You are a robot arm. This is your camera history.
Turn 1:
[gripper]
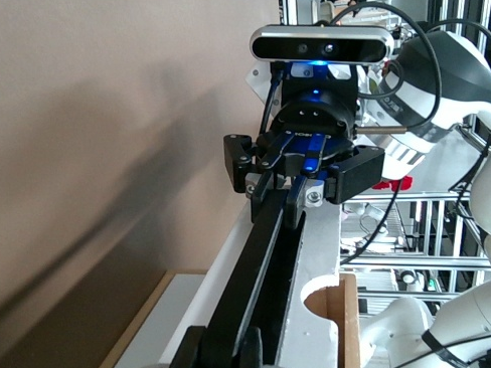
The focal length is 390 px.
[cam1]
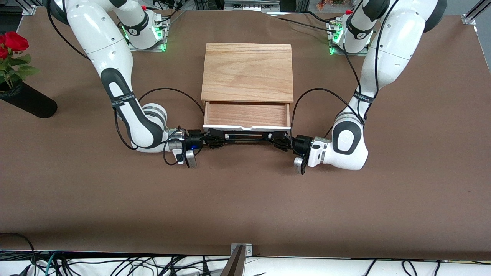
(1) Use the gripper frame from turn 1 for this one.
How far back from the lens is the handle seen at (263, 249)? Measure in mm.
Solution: 191 mm
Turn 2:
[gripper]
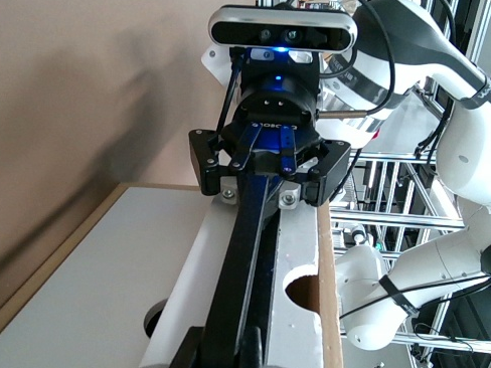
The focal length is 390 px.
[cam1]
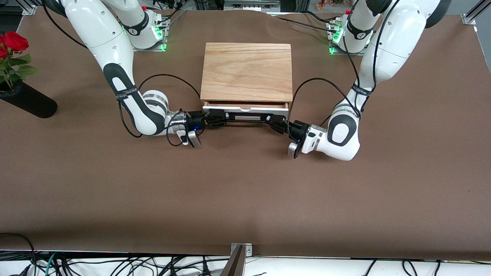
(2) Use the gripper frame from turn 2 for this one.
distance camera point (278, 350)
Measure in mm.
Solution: 175 mm
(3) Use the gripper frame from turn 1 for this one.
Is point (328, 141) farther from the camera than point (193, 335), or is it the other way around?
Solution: point (328, 141)
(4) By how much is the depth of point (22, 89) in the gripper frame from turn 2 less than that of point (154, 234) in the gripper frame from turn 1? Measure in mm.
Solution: 170 mm
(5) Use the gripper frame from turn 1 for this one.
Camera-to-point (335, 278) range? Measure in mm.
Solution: 223 mm
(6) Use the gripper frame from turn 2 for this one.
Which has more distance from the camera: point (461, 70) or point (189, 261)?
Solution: point (461, 70)
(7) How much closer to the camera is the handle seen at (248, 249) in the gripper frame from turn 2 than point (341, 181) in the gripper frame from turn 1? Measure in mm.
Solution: 89 mm
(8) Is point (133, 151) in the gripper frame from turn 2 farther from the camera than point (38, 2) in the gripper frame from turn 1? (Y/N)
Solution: Y
